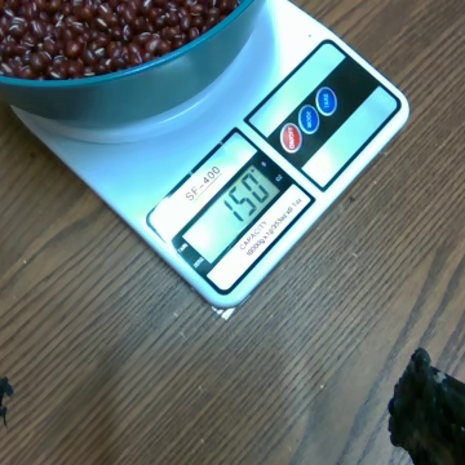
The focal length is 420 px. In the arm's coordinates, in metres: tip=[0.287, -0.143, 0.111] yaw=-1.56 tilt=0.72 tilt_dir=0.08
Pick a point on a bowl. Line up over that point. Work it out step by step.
Bowl: pixel (113, 79)
Going straight down, the gripper lands at: (217, 364)
Error right in the image ~ -0.031 m
Error up in the image ~ 0.092 m
Image right, in the arm's axes = (cos(yaw), sin(yaw)) = (cos(-1.56), sin(-1.56)) = (0.011, -1.000)
Image up, in the arm's axes = (-sin(yaw), cos(yaw)) = (1.000, 0.011)
Move = error right * image right + error up * image up = -0.031 * (0.011, -1.000) + 0.092 * (1.000, 0.011) = (0.092, 0.032) m
New position = tip + move = (0.287, -0.143) + (0.092, 0.032) = (0.379, -0.111) m
Length of the move = sqrt(0.092**2 + 0.032**2) = 0.097 m
Already lined up (within 0.02 m)? 0.097 >= 0.02, so no
